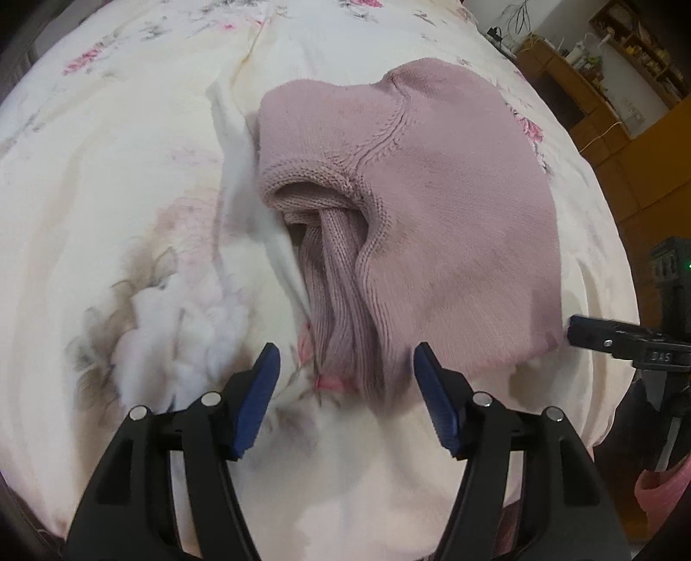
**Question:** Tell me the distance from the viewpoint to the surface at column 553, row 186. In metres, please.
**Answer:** 0.281m

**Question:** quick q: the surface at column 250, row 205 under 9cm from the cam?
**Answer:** no

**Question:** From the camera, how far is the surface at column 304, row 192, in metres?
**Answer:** 0.133m

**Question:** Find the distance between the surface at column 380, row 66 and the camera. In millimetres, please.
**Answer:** 282mm

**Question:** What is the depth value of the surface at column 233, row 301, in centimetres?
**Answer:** 13.5cm

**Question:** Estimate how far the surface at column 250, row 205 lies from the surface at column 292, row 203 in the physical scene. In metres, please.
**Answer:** 0.042m

